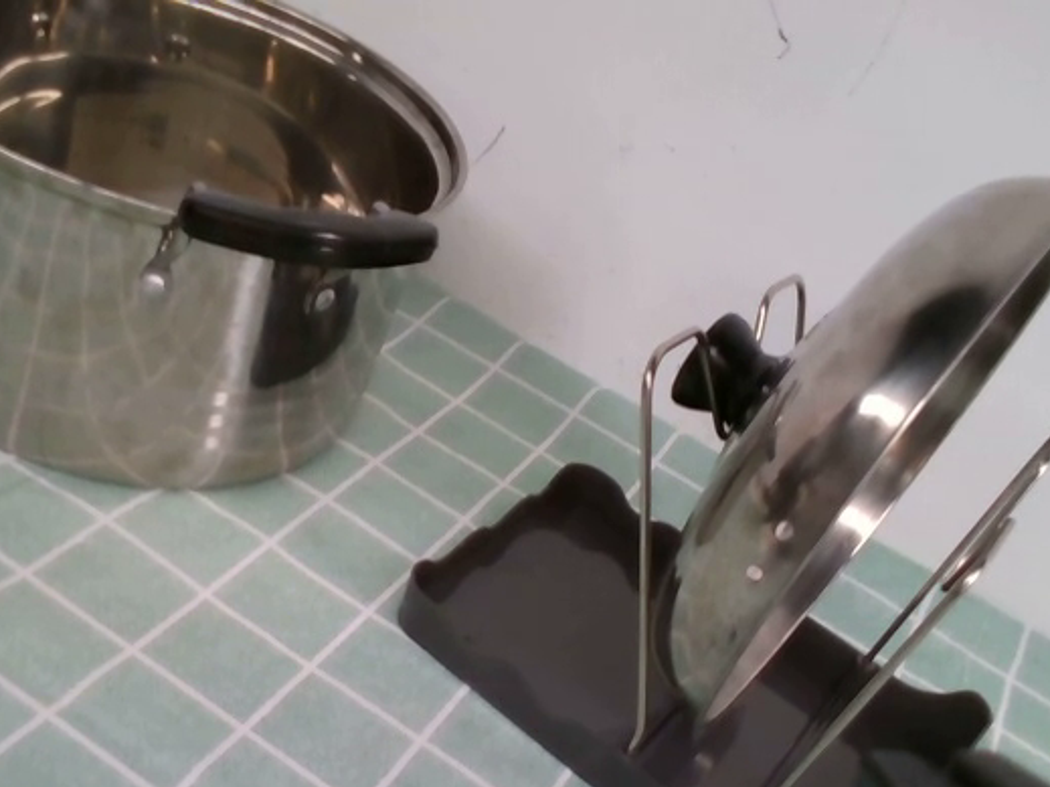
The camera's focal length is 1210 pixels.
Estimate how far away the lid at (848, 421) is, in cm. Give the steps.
Actual size ≈ 18.2 cm
Opposite edges: (670, 661), (1029, 179)
Apparent size = √((1029 - 670)² + (661 - 179)²) = 601 px
Distance from the camera = focal length × actual size / apparent size = 1210 × 18.2 / 601 = 36.6 cm
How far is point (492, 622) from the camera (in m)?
0.486
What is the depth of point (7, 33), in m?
0.510
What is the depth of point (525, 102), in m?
0.600
